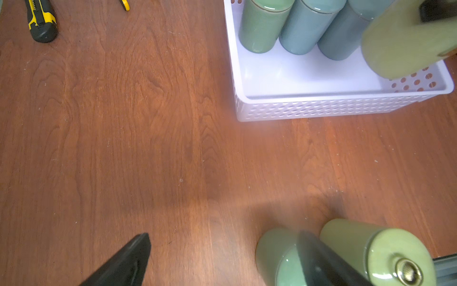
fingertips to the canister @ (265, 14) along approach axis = 252 mm
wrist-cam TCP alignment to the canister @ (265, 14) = 64 mm right, 148 mm up
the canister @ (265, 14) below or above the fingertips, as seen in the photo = above
